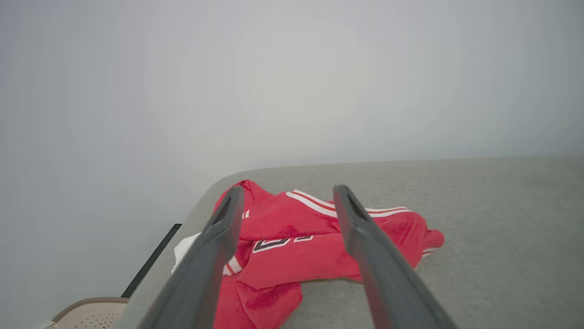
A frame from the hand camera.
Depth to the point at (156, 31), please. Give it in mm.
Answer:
Relative to the camera, the point at (156, 31) sits at a depth of 475mm.
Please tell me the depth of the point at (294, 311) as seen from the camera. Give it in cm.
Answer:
Looking through the camera, the point at (294, 311) is about 21.2cm away.
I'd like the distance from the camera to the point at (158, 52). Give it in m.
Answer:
The depth of the point at (158, 52) is 0.496m.
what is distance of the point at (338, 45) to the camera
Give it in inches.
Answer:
The distance between the lens and the point at (338, 45) is 18.1in.
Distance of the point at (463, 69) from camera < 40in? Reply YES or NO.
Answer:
YES
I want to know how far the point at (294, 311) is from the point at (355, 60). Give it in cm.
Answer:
The point at (294, 311) and the point at (355, 60) are 46.0cm apart.
